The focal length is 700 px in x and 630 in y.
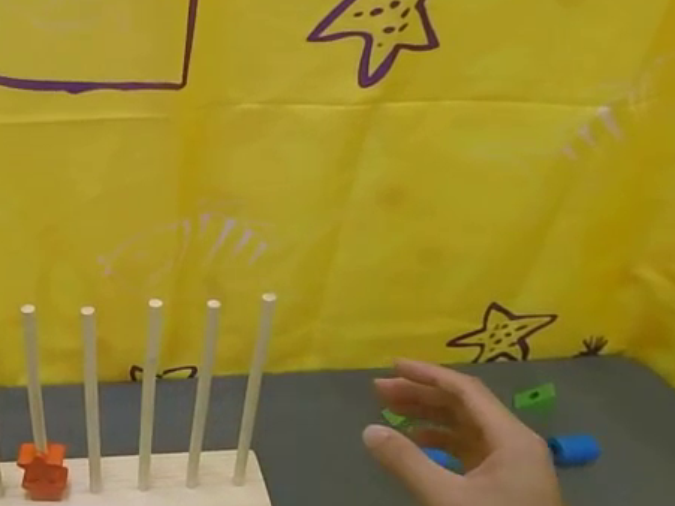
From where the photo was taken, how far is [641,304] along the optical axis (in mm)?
816

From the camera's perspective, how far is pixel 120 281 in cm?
57.1

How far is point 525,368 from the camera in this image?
0.813 metres

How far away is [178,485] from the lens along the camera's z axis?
0.551 metres

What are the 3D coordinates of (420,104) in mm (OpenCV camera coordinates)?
(59, -128, 593)

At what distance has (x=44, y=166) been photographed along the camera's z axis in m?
0.492

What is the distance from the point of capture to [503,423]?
1.299 ft

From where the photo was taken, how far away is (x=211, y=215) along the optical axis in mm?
588

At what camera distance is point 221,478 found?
1.863 feet

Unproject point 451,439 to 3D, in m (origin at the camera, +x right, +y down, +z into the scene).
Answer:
(0.066, 0.128, 0.464)

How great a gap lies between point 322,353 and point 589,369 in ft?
0.948

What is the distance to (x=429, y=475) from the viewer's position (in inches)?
14.96

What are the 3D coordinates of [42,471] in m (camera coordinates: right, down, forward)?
(-0.215, 0.184, 0.482)
